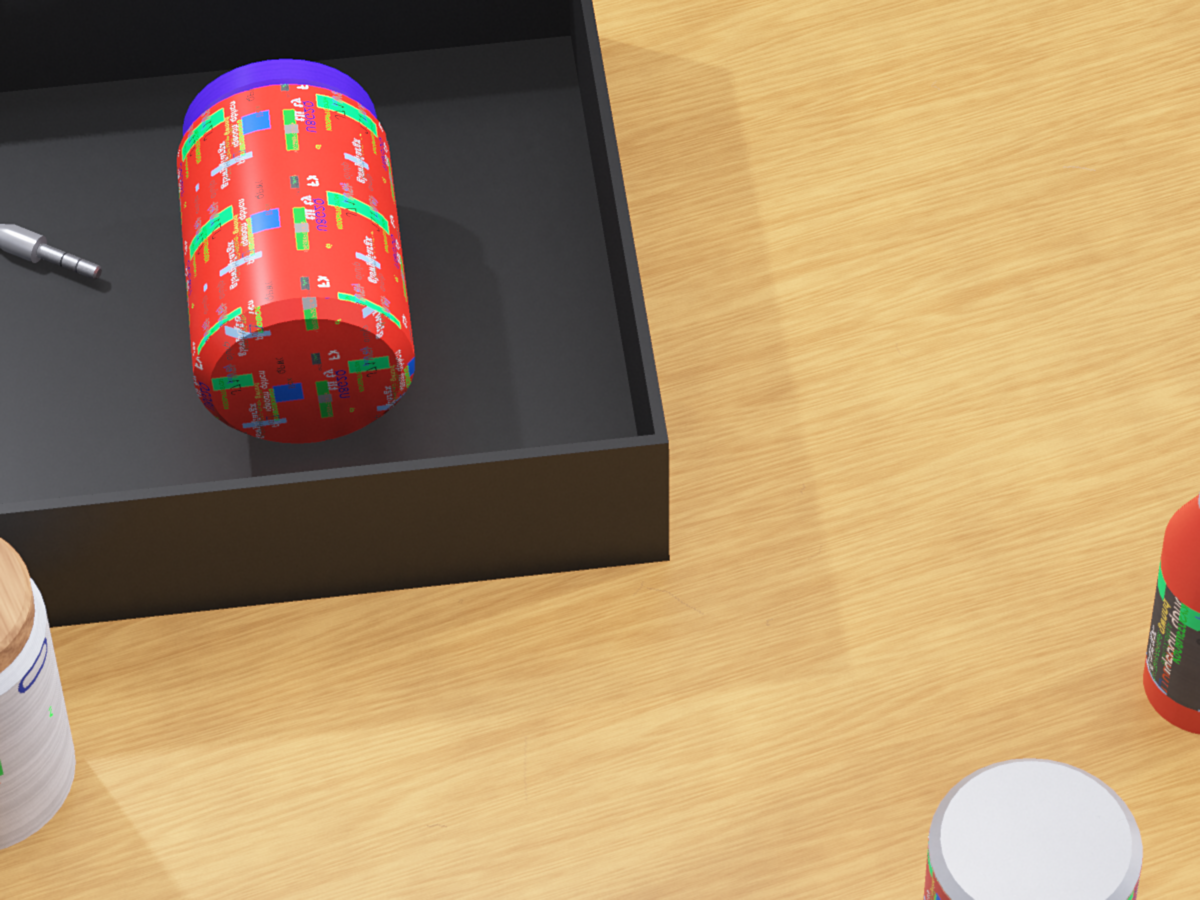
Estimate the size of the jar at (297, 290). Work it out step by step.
Physical size: about 16.1 cm
Edge pixels: (278, 60), (310, 442)
Size in pixels = sqrt((310 - 278)^2 + (442 - 60)^2) = 383 px
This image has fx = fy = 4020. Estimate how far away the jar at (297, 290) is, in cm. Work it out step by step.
Depth = focal length * physical size / size in pixels = 4020 * 16.1 / 383 = 169.0 cm
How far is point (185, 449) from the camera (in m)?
1.643
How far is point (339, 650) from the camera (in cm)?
158.2
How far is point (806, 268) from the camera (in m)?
1.704
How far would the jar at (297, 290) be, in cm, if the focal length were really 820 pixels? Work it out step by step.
Depth = focal length * physical size / size in pixels = 820 * 16.1 / 383 = 34.5 cm
